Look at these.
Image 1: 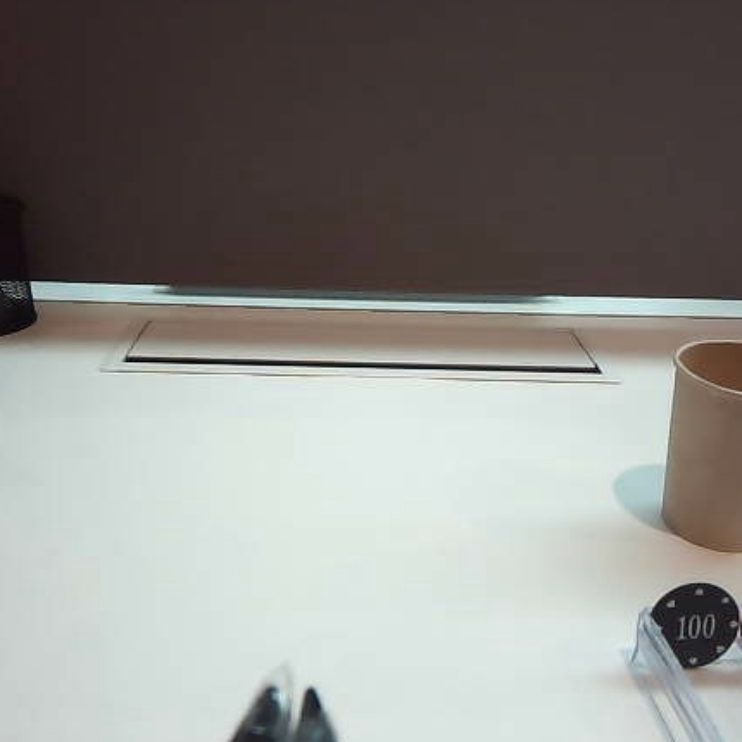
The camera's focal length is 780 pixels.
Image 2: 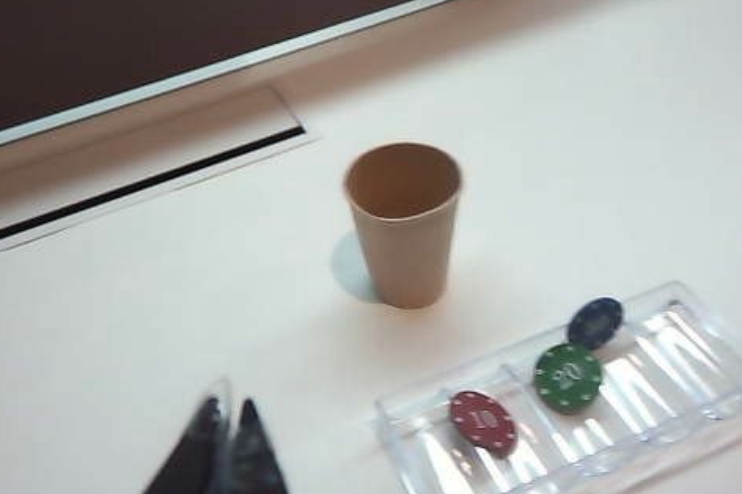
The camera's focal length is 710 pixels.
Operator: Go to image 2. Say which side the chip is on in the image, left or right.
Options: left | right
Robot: right
